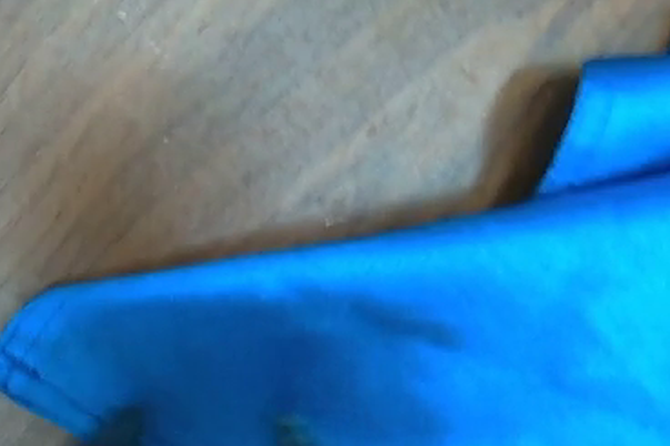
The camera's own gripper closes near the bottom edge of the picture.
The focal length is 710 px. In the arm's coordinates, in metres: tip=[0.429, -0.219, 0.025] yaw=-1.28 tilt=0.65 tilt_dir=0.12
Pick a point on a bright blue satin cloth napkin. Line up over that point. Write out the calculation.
Bright blue satin cloth napkin: at (563, 379)
Where the gripper would land: (205, 422)
Gap right in the picture ≈ 0.075 m
Gap up in the picture ≈ 0.010 m
Picture right, in the arm's axes = (cos(yaw), sin(yaw)) = (cos(-1.28), sin(-1.28)) = (0.287, -0.958)
Picture up, in the arm's axes = (-sin(yaw), cos(yaw)) = (0.958, 0.287)
Move = gap right × picture right + gap up × picture up = 0.075 × (0.287, -0.958) + 0.010 × (0.958, 0.287) = (0.031, -0.069) m
Target = tip + move = (0.429, -0.219) + (0.031, -0.069) = (0.460, -0.288) m
Length of the move = √(0.031² + (-0.069)²) = 0.076 m
Lined up to begin with (within 0.02 m)? 0.076 ≥ 0.02, so no
